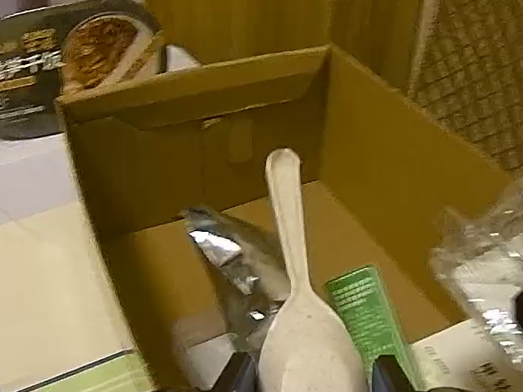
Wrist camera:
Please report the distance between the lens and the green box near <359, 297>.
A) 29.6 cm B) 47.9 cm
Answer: A)
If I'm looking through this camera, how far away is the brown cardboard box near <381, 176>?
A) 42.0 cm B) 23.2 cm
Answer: A)
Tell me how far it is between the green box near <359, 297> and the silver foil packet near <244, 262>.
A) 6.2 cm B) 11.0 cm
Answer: A)
